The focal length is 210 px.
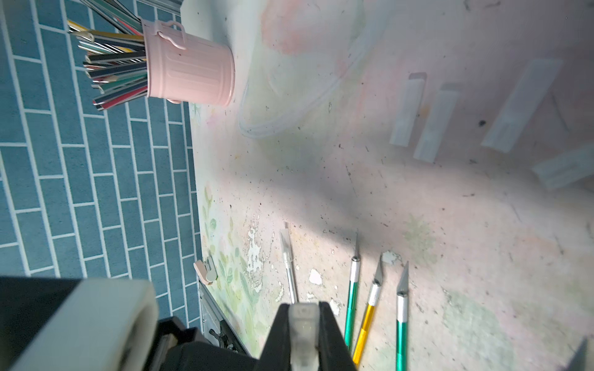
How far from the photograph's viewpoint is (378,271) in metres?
0.177

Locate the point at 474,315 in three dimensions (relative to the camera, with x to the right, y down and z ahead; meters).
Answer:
(0.112, 0.073, 0.133)

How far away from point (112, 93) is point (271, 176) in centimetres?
21.6

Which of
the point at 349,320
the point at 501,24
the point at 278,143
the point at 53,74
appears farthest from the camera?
the point at 53,74

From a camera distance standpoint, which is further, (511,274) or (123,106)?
(123,106)

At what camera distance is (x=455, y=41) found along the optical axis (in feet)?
0.407

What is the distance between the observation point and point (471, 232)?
0.129 metres

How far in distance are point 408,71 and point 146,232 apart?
680mm

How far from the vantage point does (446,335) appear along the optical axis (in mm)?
146

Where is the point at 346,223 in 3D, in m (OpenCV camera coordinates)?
(0.045, 0.028, 0.201)

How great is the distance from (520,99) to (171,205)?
0.696 metres

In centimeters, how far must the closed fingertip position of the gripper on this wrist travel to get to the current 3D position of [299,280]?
18.0

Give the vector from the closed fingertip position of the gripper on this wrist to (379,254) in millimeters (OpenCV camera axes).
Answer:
(68, -1, 83)

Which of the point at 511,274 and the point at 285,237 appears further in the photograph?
the point at 285,237

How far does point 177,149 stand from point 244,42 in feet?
1.328

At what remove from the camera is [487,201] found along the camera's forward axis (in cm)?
12.2

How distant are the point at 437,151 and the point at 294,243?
0.182 metres

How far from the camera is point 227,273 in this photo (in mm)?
472

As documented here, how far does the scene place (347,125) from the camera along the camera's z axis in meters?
0.187

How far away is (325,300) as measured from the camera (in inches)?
9.27

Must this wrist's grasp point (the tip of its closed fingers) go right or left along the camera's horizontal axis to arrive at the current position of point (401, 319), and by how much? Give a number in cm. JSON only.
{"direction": "right", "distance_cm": 8.0}

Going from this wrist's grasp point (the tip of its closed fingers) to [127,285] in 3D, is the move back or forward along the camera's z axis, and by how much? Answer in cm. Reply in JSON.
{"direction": "back", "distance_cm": 3.2}

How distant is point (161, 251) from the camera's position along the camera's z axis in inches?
23.74

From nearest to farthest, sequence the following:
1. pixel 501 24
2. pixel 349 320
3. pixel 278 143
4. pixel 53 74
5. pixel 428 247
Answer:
pixel 501 24 → pixel 428 247 → pixel 349 320 → pixel 278 143 → pixel 53 74

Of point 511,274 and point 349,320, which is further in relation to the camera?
point 349,320

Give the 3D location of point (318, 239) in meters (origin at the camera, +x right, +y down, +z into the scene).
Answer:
(0.022, 0.049, 0.233)

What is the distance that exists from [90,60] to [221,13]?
0.703 ft
